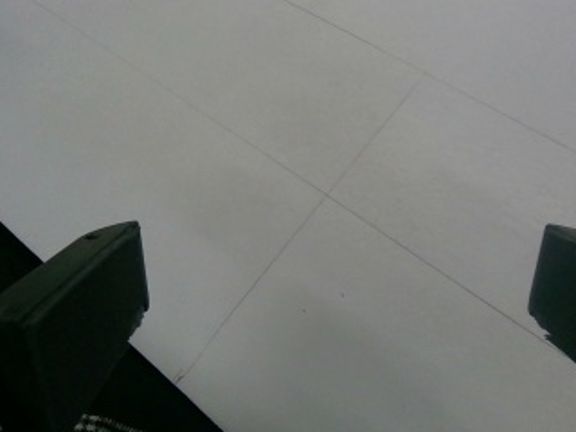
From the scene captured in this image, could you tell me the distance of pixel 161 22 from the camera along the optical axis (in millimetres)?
245

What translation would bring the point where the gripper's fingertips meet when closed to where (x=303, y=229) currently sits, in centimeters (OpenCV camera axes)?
(-0.5, 0.0, 7.8)

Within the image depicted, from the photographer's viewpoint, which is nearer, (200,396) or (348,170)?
(200,396)

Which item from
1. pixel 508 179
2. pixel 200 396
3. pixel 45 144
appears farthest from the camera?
pixel 45 144

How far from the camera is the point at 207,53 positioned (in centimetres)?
23.3

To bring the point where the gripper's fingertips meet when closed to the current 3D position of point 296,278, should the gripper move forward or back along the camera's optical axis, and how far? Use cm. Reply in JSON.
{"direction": "forward", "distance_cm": 7.0}

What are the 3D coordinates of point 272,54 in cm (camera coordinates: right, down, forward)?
(-0.9, -9.4, 22.9)

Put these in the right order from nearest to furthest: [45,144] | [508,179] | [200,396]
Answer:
[200,396] → [508,179] → [45,144]

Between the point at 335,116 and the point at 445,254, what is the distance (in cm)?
9.2

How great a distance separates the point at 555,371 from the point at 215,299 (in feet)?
0.490

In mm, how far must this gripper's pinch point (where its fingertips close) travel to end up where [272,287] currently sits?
77

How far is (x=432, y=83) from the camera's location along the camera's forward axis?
21.3 centimetres

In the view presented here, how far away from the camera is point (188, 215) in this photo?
19.8 cm

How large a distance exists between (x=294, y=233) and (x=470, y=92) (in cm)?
12.4

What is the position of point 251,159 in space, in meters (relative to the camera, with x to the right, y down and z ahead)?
(-0.019, -0.030, 0.206)

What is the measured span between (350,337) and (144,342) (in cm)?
9.2

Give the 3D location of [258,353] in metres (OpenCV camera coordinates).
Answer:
(-0.013, 0.060, 0.172)

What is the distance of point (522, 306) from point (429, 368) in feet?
0.165

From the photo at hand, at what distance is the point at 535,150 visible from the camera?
194 mm

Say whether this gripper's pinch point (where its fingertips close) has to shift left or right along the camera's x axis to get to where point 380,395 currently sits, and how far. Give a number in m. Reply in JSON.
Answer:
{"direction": "right", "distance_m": 0.027}

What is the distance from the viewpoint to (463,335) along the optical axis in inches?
6.58

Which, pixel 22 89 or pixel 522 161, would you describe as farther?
pixel 22 89

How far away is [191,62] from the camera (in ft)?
0.760

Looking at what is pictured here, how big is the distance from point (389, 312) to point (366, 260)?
26 mm

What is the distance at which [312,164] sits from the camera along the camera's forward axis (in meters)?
0.202

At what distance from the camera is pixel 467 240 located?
181 mm

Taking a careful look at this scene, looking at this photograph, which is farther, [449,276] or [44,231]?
[44,231]
